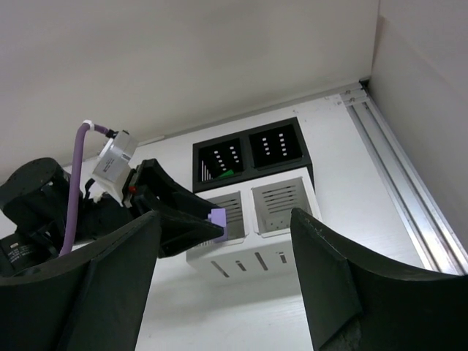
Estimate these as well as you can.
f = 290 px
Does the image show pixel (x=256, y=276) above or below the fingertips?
Below.

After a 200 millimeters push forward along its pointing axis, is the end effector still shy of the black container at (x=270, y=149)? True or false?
True.

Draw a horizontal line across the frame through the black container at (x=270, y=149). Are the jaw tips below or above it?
Below.

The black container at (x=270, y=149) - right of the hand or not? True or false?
True.

